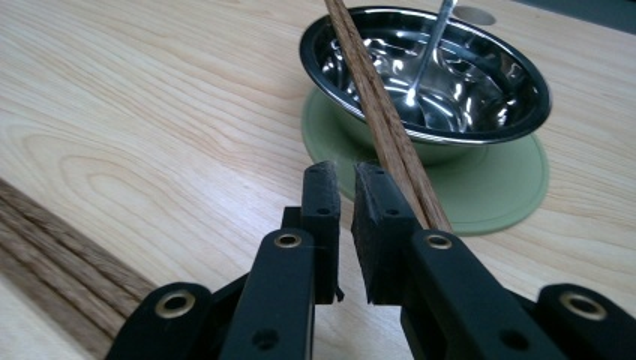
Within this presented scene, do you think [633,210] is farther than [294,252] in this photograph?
Yes

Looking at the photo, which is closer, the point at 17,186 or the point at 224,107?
the point at 17,186

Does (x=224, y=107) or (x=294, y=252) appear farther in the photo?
(x=224, y=107)

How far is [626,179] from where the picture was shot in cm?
21.2

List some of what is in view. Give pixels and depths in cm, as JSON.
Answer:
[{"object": "steel bowl", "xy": [486, 113], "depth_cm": 20.1}]

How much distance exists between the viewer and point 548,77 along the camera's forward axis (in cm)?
28.9

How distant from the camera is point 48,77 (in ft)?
0.72

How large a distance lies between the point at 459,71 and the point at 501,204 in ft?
0.32

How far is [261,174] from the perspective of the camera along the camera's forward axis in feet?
0.60

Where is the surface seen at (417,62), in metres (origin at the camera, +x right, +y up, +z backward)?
(0.070, 0.083, -0.226)

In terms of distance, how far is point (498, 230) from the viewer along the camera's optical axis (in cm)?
17.3

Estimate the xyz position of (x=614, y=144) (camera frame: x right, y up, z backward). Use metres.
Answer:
(0.216, 0.026, -0.234)

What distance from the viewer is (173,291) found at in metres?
0.06

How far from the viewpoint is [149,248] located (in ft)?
0.48

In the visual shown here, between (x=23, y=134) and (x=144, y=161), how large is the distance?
7.4cm

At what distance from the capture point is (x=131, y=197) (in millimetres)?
165

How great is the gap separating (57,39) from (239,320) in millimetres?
303

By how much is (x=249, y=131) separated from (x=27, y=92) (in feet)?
0.48
